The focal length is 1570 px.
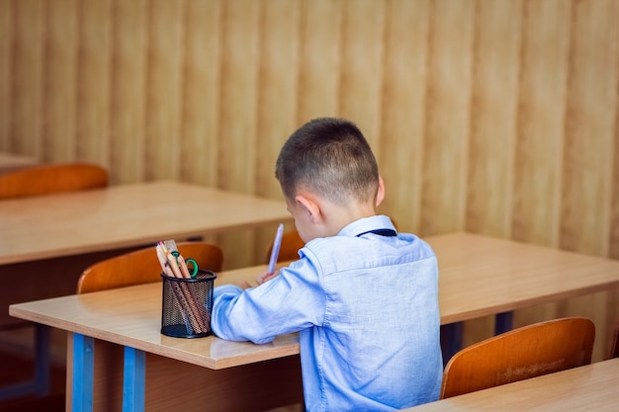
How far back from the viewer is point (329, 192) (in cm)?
330

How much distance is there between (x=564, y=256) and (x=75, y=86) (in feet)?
10.9

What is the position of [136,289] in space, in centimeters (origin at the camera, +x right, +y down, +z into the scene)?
(-42, 21, 385)

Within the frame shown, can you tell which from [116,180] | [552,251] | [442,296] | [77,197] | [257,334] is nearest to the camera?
[257,334]

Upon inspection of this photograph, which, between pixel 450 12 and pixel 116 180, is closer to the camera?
pixel 450 12

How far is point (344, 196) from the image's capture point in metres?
3.31

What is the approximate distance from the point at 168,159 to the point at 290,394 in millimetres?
2884

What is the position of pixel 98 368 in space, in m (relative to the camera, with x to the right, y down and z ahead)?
(-0.48, 0.37, 3.59)

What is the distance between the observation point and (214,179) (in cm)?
672

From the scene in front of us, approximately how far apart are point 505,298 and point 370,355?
2.77 ft

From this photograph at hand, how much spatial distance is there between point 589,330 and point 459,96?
2388 mm

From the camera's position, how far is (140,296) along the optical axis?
3.75m

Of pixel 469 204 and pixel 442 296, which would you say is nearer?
pixel 442 296

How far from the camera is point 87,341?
3.51m

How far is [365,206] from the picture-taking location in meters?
3.34

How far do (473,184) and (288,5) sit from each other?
118cm

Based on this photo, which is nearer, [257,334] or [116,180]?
[257,334]

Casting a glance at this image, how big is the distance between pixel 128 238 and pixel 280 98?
1764 millimetres

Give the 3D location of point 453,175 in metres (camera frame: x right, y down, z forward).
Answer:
(0.52, -0.11, 5.62)

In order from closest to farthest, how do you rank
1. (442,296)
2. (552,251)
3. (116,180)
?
(442,296) → (552,251) → (116,180)

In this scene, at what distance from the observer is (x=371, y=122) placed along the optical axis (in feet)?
19.4

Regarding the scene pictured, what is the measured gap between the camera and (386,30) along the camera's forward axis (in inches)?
228

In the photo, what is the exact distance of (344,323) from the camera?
3.15m
